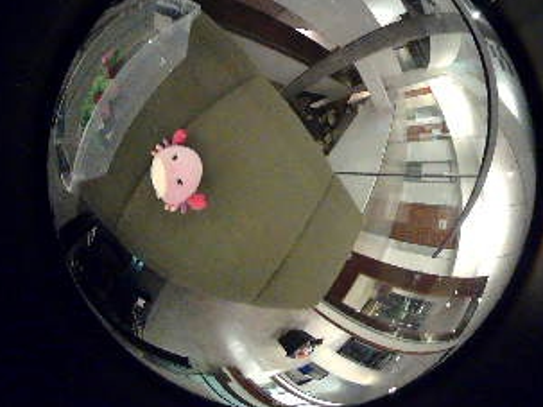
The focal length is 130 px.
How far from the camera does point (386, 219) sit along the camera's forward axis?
171.2 cm

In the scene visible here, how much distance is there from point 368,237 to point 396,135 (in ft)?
9.386

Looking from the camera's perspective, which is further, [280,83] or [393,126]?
[280,83]

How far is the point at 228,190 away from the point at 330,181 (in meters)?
0.473

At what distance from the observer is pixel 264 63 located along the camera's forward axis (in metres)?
2.811

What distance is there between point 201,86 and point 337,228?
34.40 inches

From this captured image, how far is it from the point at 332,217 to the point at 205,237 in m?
0.580

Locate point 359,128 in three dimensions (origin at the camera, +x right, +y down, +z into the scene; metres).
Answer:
(2.664, -2.180, 3.104)

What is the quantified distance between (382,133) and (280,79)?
4.157m

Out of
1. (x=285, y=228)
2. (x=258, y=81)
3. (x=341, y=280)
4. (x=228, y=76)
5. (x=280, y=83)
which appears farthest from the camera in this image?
(x=280, y=83)

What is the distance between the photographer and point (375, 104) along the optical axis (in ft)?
9.518

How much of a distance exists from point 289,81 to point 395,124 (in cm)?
426.2

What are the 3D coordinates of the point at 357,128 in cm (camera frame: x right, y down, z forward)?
(264.0, -221.1, 316.3)

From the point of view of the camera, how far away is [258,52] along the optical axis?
238.4 cm

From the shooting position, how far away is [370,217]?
1873 millimetres

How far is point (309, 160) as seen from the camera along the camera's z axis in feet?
1.707

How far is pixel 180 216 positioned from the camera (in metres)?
0.347

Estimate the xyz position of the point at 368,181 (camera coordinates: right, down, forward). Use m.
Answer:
(1.809, -0.322, 2.126)

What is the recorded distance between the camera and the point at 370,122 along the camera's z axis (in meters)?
2.899

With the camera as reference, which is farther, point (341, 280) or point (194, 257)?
point (341, 280)

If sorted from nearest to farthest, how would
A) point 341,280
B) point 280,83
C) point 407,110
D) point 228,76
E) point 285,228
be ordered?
point 228,76 → point 285,228 → point 341,280 → point 407,110 → point 280,83

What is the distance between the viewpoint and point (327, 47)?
2.196m
